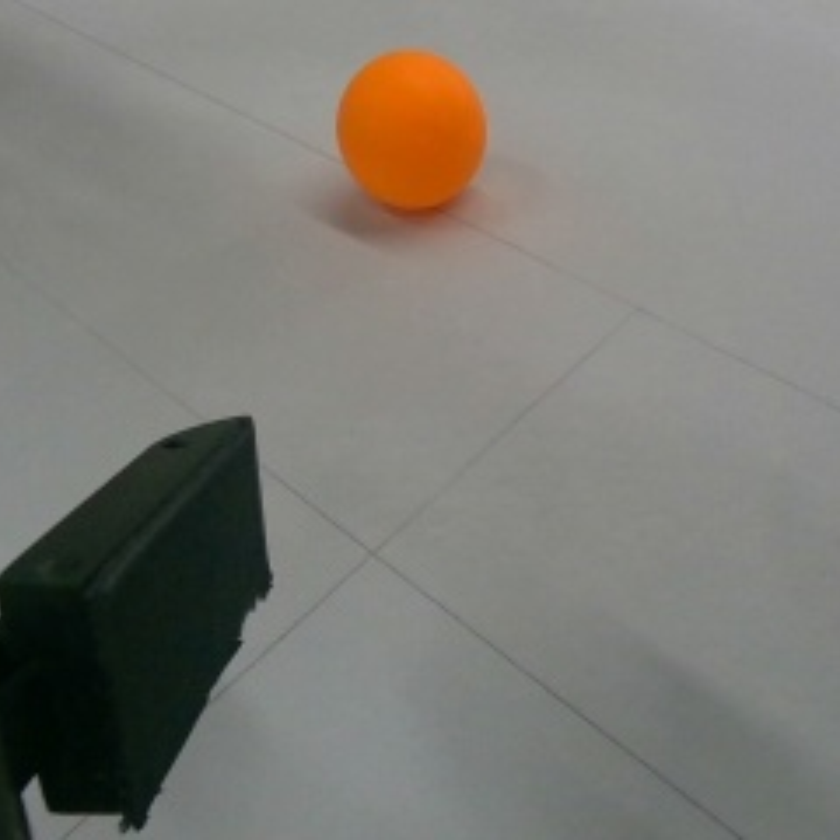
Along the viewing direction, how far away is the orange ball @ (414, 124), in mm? 189 mm
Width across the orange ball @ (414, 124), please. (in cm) 3.8 cm
